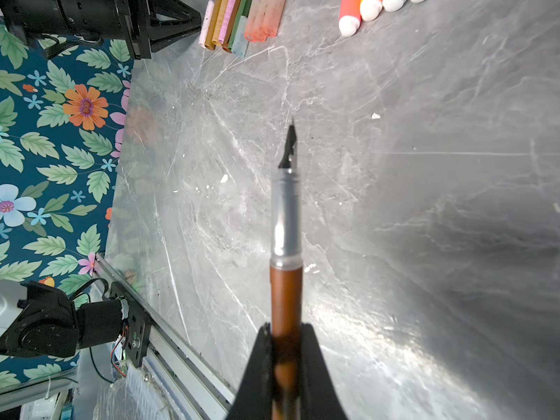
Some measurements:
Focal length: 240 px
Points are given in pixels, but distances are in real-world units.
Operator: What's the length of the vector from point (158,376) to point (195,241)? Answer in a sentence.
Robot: The vector from point (158,376) to point (195,241) has a length of 0.182 metres.
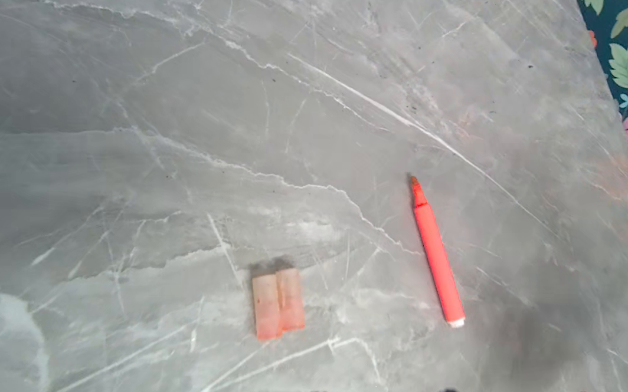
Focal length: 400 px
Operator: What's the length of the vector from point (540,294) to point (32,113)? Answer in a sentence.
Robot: The vector from point (540,294) to point (32,113) has a length of 0.430 metres.
